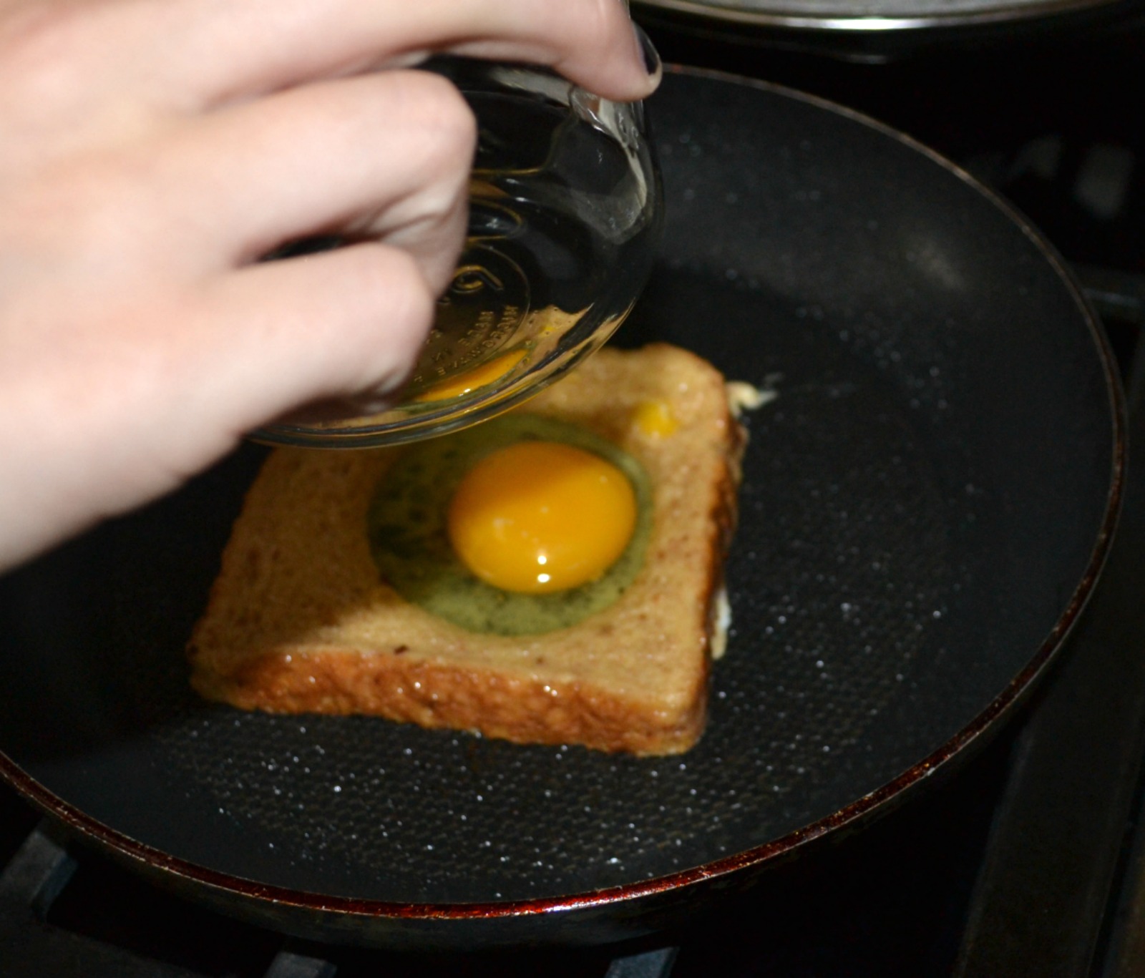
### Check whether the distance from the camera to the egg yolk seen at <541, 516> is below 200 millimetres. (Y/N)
N

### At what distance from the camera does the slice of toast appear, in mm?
337 millimetres

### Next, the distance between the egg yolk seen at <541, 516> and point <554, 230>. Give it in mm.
70 millimetres

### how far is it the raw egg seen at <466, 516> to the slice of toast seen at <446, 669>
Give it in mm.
35 millimetres

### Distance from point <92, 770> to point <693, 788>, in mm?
115 millimetres

